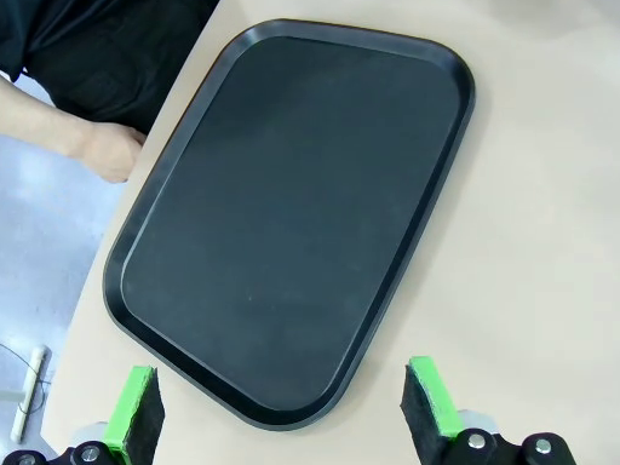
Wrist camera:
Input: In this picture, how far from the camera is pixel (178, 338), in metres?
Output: 0.358m
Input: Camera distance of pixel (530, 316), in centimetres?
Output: 27.3cm
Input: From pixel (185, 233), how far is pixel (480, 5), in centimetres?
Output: 35.7cm
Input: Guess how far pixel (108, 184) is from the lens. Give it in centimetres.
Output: 172.7cm
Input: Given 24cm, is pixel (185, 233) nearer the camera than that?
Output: No
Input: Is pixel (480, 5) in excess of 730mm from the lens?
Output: No
